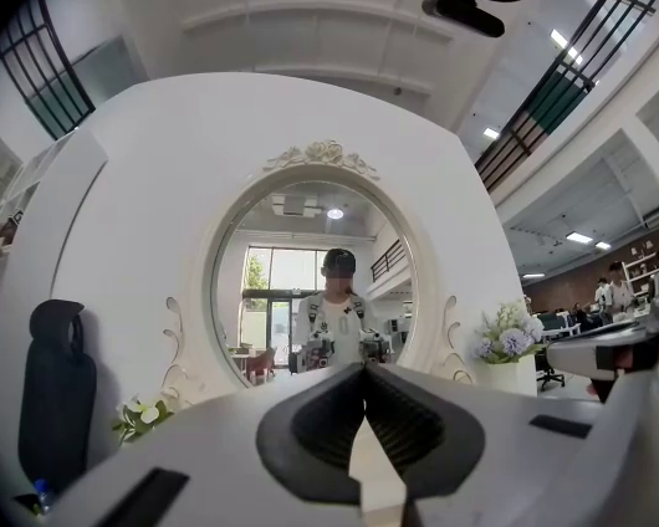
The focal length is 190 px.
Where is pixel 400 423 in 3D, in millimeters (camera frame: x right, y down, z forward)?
(30, 74, 65)

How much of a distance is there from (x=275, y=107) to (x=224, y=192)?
0.469m

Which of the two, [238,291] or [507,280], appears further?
[507,280]

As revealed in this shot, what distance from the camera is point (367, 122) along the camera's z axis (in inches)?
24.80

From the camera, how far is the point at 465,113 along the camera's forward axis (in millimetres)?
2428

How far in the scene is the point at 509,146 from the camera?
1.691 metres

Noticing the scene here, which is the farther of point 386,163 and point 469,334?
point 386,163

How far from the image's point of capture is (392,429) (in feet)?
0.233

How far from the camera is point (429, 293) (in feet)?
1.209

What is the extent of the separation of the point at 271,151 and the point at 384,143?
379mm

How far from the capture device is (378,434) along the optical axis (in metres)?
0.083

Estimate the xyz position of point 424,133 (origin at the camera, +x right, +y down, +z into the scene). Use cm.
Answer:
(40.5, -59.6, 68.6)

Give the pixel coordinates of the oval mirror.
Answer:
[318, 280]

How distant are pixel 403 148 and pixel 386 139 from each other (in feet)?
0.231

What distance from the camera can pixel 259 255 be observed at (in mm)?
430

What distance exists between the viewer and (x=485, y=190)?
60.8 cm

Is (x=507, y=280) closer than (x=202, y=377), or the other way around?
(x=202, y=377)

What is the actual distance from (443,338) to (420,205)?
36.8 cm
